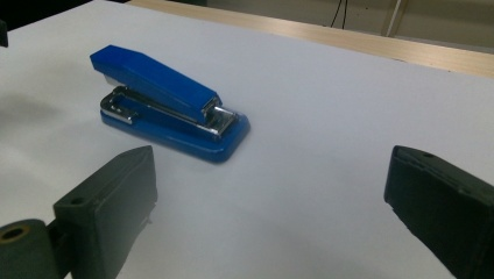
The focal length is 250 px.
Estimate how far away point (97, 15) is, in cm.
42.8
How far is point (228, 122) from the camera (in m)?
0.190
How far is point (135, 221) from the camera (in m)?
0.077
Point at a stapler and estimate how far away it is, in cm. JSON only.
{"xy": [162, 107], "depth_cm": 19.8}
